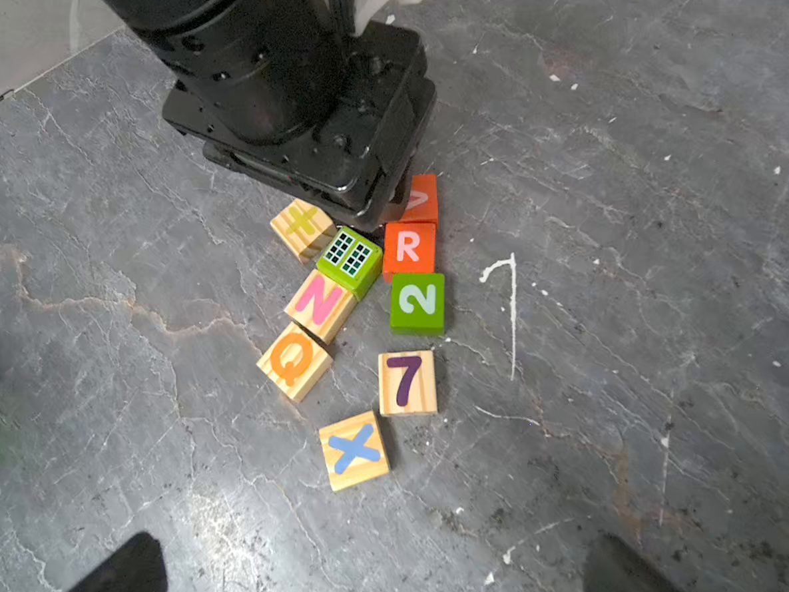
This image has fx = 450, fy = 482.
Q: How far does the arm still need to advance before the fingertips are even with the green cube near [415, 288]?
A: about 16.1 centimetres
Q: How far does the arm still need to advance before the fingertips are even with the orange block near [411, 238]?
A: about 18.2 centimetres
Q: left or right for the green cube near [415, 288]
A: right
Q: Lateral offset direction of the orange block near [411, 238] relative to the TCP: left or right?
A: right
